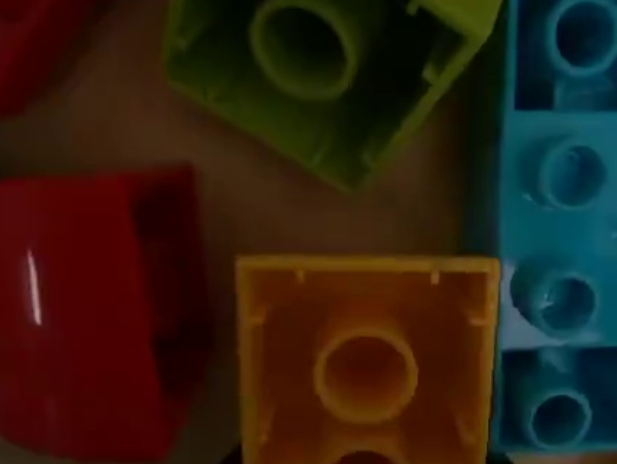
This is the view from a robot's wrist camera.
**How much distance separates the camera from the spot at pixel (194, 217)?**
9.0 centimetres

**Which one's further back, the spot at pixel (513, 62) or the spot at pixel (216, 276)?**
the spot at pixel (216, 276)

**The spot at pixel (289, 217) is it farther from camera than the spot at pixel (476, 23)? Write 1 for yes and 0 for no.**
1

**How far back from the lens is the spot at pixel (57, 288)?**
6.7 centimetres

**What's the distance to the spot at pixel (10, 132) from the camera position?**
9.2 centimetres

